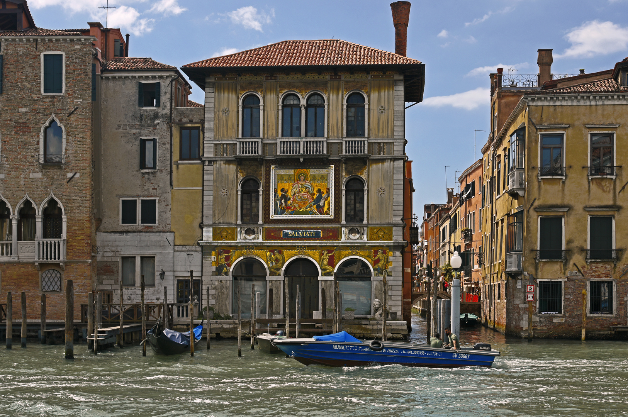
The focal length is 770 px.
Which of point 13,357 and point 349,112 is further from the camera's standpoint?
point 349,112

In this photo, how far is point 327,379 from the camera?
18.5 meters

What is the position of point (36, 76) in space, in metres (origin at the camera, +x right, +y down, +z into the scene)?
(-10.49, -4.98, 28.92)

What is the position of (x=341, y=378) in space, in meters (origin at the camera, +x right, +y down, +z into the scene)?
(0.66, 4.14, 18.64)

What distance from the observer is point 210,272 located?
28.7m

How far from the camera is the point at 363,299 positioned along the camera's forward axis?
28016 millimetres

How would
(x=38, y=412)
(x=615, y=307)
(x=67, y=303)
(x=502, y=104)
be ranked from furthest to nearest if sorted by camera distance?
1. (x=502, y=104)
2. (x=615, y=307)
3. (x=67, y=303)
4. (x=38, y=412)

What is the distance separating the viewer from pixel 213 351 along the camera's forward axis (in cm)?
2412

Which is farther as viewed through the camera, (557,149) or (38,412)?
(557,149)

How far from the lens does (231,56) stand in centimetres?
2966

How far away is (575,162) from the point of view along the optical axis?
28.3 m

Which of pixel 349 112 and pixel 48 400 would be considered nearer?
pixel 48 400

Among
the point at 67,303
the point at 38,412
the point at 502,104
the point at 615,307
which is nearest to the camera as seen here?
the point at 38,412

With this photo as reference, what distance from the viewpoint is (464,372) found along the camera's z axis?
19469mm

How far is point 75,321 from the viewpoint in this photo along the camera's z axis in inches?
1110

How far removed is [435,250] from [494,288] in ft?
150

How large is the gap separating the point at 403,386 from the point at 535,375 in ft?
12.8

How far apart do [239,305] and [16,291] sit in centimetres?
983

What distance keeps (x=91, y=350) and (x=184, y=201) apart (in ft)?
24.4

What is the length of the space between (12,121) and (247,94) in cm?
894

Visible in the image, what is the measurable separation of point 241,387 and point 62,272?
1366cm

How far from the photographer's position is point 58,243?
28406 mm

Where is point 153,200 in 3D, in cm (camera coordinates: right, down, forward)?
(-619, -32, 2950)
